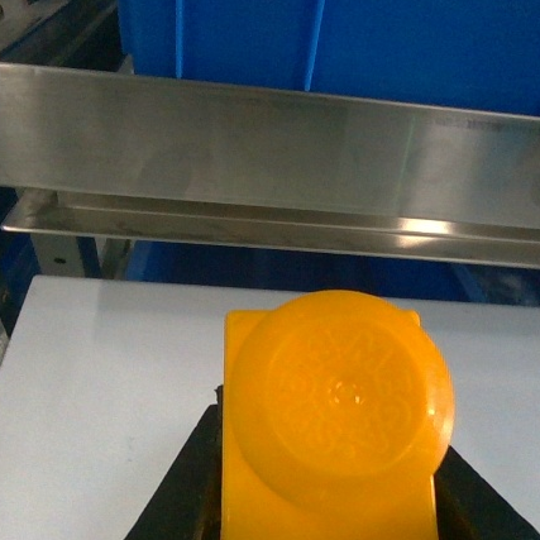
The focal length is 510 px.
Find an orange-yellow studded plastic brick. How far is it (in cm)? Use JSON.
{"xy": [340, 400], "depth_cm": 6.5}
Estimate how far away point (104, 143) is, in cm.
27.4
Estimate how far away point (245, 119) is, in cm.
26.4
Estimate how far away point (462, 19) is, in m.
0.244
